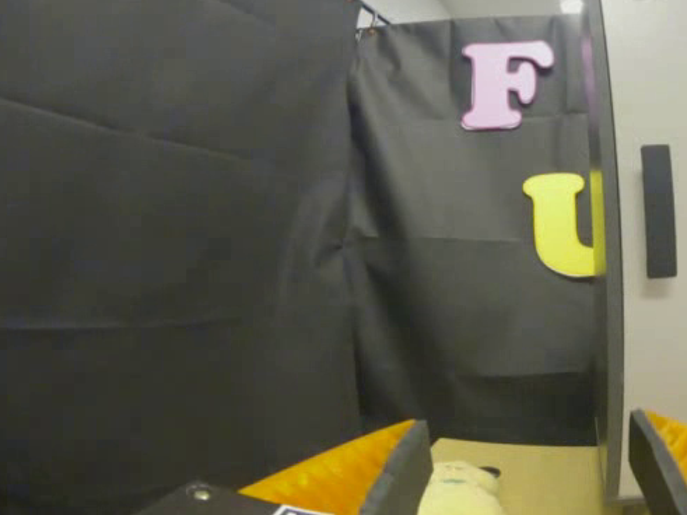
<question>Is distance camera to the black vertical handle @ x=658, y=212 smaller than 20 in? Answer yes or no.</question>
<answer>Yes</answer>
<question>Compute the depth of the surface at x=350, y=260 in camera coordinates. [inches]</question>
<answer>The surface at x=350, y=260 sits about 51 in away.</answer>
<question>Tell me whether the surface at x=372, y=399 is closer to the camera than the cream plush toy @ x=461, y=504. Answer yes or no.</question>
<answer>No</answer>
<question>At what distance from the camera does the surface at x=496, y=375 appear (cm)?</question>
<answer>It's about 115 cm away.</answer>
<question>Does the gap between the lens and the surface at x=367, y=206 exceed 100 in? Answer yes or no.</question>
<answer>No</answer>
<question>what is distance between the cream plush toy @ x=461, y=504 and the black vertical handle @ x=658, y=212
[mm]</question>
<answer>Straight line: 565 mm.</answer>
